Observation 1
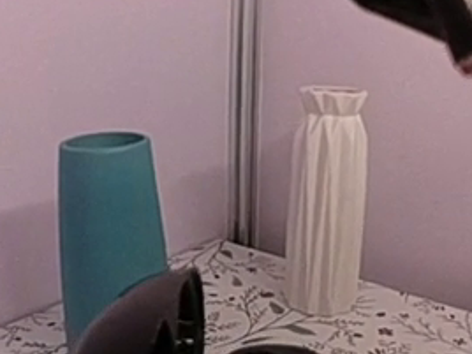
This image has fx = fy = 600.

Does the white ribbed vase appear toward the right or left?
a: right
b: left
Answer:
a
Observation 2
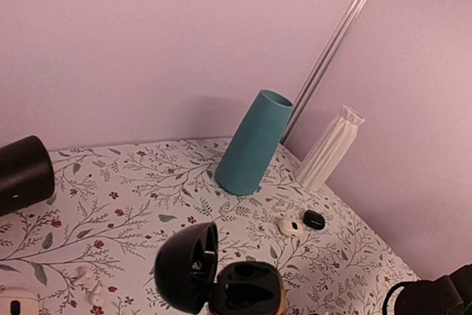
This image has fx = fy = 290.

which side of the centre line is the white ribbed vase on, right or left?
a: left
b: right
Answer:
b
